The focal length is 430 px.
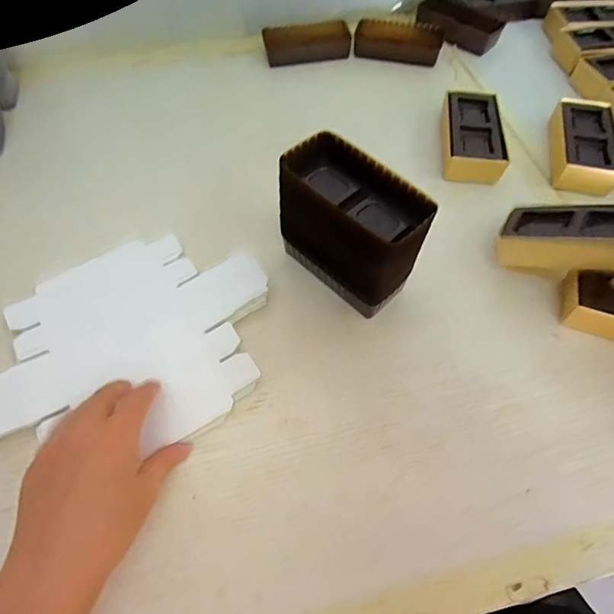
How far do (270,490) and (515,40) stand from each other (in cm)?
65.5

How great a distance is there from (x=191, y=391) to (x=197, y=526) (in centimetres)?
9.4

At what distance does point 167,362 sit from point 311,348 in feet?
0.387

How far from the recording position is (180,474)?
0.311 metres

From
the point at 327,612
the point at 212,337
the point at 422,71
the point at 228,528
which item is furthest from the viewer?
the point at 422,71

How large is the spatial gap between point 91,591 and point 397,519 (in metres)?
0.184

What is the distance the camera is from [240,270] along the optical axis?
0.386m

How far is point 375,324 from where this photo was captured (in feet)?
1.216

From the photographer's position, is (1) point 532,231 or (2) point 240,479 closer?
(2) point 240,479

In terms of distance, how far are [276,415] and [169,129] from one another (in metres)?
0.400

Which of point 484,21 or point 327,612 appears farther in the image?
point 484,21

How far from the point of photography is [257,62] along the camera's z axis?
574mm

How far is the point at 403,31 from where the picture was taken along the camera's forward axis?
1.872 feet

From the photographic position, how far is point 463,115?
484 mm

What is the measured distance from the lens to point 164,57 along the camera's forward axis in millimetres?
581

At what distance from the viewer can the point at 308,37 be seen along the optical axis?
567 millimetres

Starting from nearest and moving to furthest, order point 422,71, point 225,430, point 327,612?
point 327,612 → point 225,430 → point 422,71

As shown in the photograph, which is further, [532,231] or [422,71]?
[422,71]

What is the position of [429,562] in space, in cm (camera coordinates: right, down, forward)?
(7.9, 16.5, 27.9)

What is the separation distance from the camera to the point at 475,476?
309 mm

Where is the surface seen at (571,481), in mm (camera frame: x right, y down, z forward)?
(188, 124, 308)

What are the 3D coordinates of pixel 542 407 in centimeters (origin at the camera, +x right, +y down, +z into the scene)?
(18.2, 7.8, 33.5)

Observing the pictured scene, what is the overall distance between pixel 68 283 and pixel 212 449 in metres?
0.203
